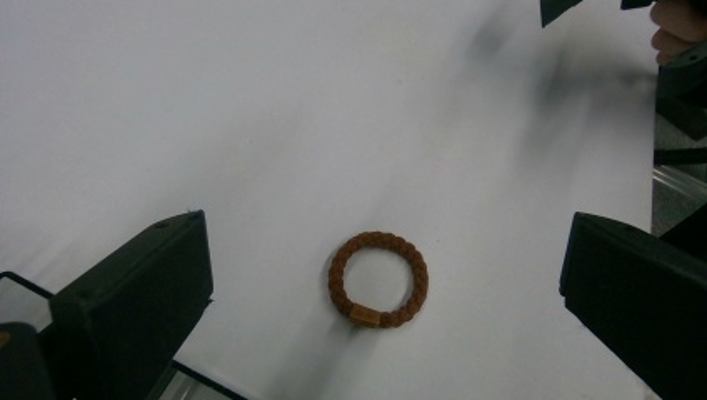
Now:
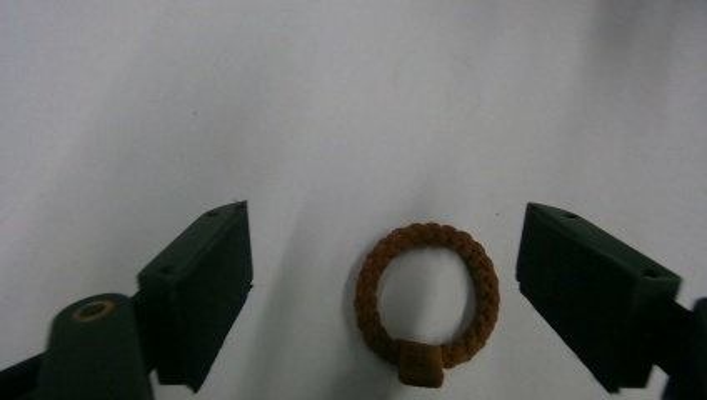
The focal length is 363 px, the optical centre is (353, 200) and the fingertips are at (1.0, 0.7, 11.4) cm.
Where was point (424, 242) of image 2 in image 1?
[377, 244]
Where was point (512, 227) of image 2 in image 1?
[448, 251]
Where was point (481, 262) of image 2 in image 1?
[418, 263]
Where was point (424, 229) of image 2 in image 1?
[379, 236]
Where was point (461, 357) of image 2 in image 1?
[393, 320]
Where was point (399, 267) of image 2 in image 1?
[360, 258]
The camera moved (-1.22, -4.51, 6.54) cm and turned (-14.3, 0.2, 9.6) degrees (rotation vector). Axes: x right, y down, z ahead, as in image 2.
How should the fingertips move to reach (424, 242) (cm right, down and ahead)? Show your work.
In image 1: (377, 244)
Lens distortion: small
Corrected for the turn = (377, 244) rotated by (14.3, -0.2, -9.6) degrees = (375, 149)
Shift in y = 149 − 242 = -93 px
Pixels from centre = 149 − 200 = -51 px
Depth = (focal length × move down − pixels from centre × move ahead) / shift = (363 × (-4.51) − (-51) × 6.54) / (-93) = (-1637.13 − (-333.54)) / (-93) = -1303.59 / (-93) = 14.0 cm
Right of the camera = (x − centre x) × depth / focal length = (424 − 353) × 14.0 / 363 = 2.7 cm
Down from the camera = (y − centre y) × depth / focal length = (242 − 200) × 14.0 / 363 = 1.6 cm
From the fingertips = (right, down, depth) − fingertips = (2.7, 1.6, 14.0) − (1.0, 0.7, 11.4) = (1.7, 0.9, 2.6) cm
Between the fingers? no
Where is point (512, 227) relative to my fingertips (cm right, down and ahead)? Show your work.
In image 1: (448, 251)
Lens distortion: small
Corrected for the turn = (448, 251) rotated by (14.3, -0.2, -9.6) degrees = (446, 144)
Shift in y = 144 − 227 = -83 px
Pixels from centre = 144 − 200 = -56 px
Depth = (focal length × move down − pixels from centre × move ahead) / shift = (363 × (-4.51) − (-56) × 6.54) / (-83) = (-1637.13 − (-366.24)) / (-83) = -1270.89 / (-83) = 15.3 cm
Right of the camera = (x − centre x) × depth / focal length = (512 − 353) × 15.3 / 363 = 6.7 cm
Down from the camera = (y − centre y) × depth / focal length = (227 − 200) × 15.3 / 363 = 1.1 cm
From the fingertips = (right, down, depth) − fingertips = (6.7, 1.1, 15.3) − (1.0, 0.7, 11.4) = (5.7, 0.4, 3.9) cm
Between the fingers? no
